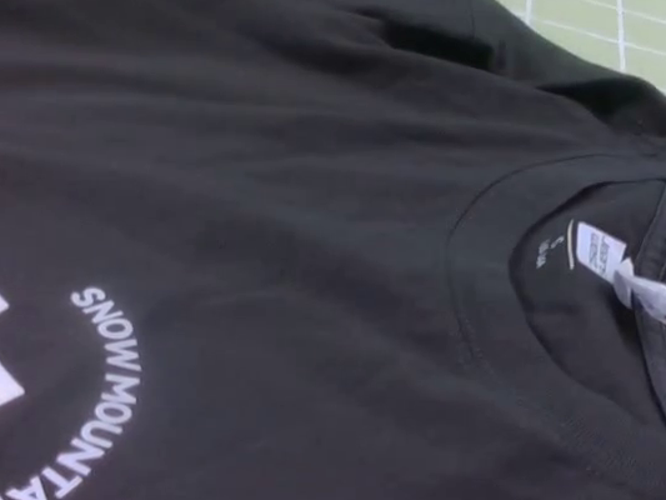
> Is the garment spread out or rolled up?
It is spread out, with a few wrinkles.
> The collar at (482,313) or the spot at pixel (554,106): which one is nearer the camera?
the collar at (482,313)
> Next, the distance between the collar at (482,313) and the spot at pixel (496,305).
0.6 cm
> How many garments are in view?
One
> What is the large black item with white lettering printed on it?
It is a black T-shirt.
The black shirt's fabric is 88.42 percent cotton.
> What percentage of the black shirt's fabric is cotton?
88.42 percent
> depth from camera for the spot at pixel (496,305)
33.3 cm
